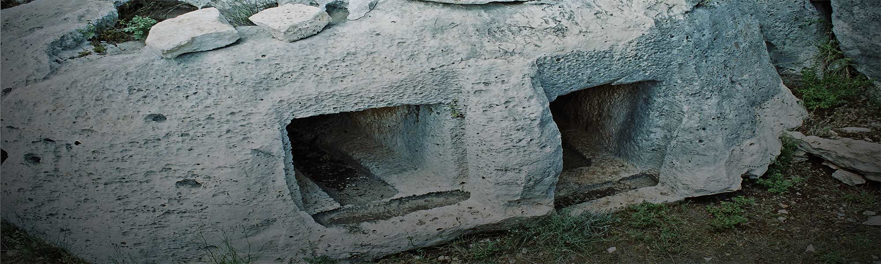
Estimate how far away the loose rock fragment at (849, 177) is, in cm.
435.5
